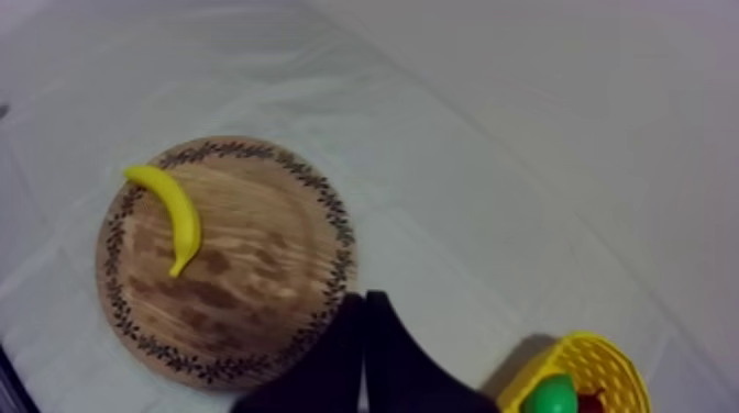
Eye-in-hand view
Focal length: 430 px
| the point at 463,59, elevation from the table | 69 mm |
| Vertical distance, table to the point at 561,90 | 126 mm |
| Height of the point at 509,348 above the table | 0 mm |
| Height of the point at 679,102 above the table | 227 mm |
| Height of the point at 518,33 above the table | 150 mm |
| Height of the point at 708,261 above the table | 108 mm |
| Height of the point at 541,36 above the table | 168 mm |
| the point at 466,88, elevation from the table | 35 mm |
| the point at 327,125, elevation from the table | 0 mm |
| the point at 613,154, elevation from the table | 111 mm |
